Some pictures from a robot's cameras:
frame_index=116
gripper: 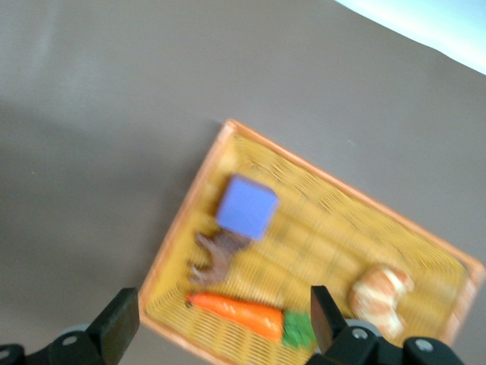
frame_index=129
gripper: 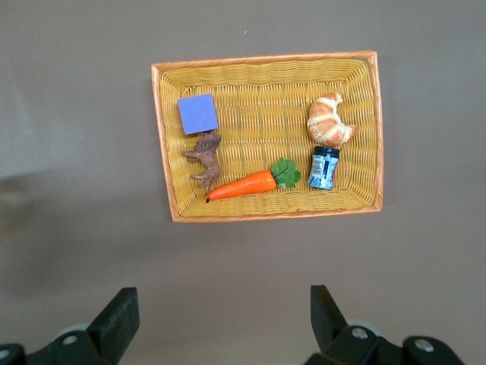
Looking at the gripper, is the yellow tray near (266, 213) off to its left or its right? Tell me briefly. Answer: Hmm, right.
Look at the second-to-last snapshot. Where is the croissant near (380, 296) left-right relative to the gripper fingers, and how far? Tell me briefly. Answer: Around 197 millimetres to the right.
